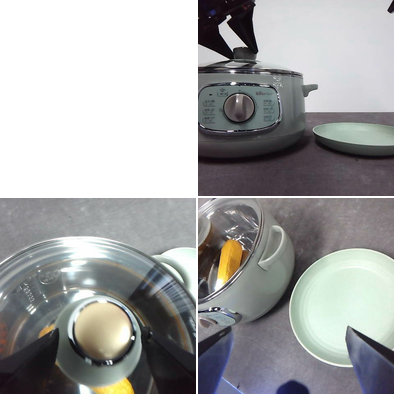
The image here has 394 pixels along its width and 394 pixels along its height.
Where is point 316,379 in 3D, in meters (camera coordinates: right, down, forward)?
(0.033, 0.137, 0.320)

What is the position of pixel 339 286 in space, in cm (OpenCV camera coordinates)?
(8.0, -1.8, 35.6)

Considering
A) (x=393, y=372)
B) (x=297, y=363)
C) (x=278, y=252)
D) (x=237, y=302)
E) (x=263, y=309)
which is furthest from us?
(x=263, y=309)

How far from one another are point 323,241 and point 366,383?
13.81 inches

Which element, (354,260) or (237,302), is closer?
(237,302)

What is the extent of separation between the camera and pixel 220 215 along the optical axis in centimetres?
41.4

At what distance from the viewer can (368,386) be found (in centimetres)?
10.2

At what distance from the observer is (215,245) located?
1.483ft

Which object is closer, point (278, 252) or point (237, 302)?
point (278, 252)

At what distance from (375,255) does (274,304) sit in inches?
7.93

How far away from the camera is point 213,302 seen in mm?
308

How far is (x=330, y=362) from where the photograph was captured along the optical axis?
0.294 meters

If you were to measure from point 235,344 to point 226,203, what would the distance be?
29.9 centimetres

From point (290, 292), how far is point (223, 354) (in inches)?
11.82

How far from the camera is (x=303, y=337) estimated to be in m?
0.336

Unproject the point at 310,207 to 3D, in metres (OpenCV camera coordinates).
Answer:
(0.034, -0.216, 0.470)

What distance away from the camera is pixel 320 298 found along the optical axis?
1.192ft

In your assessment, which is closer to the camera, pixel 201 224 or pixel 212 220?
pixel 201 224

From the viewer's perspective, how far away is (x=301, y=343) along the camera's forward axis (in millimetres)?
325

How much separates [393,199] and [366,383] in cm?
38.7

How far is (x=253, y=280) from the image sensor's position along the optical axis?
31.2 centimetres

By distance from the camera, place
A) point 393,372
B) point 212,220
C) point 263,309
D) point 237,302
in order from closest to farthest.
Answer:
point 393,372 → point 237,302 → point 263,309 → point 212,220

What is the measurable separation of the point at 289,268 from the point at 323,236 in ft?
0.372
